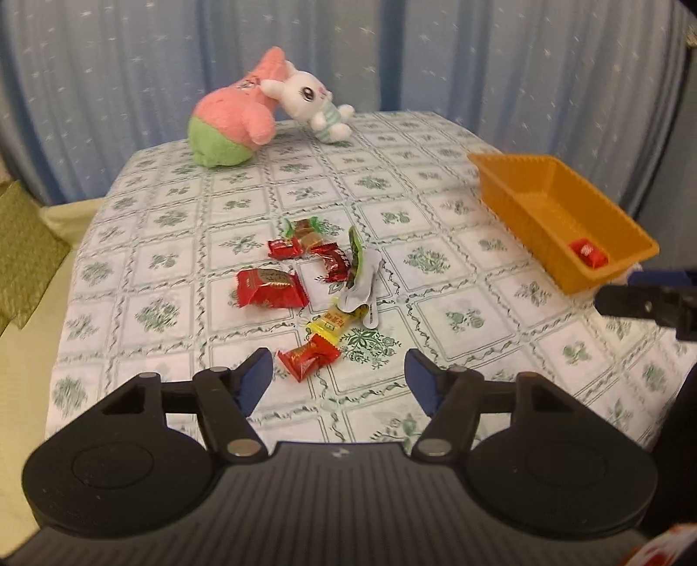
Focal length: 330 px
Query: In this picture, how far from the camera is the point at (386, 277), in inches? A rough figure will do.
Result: 13 in
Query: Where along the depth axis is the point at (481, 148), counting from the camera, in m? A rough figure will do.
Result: 0.60 m
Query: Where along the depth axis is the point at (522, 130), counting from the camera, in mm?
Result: 828 mm
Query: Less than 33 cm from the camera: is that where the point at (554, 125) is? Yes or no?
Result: no
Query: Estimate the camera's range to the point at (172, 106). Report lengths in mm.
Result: 741 mm
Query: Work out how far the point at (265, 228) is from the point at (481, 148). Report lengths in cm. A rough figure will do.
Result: 49 cm
